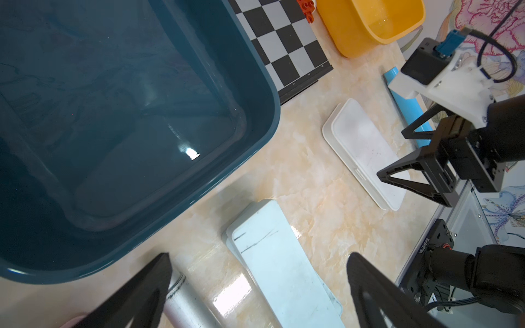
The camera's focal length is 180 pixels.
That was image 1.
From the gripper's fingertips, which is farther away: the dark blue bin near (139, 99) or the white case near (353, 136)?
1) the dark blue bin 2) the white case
2) the white case
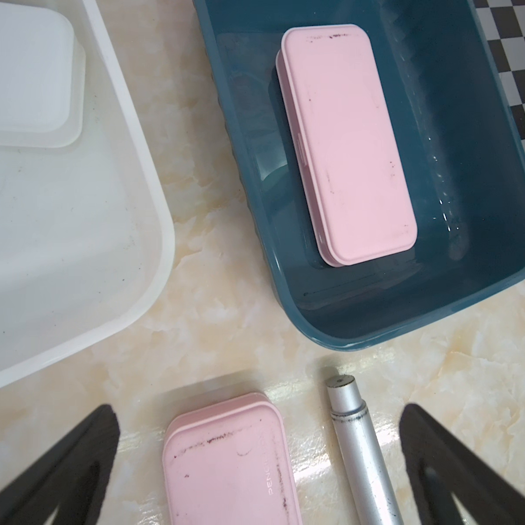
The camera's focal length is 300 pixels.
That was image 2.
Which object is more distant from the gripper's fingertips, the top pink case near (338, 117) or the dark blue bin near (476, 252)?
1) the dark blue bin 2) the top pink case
1) the dark blue bin
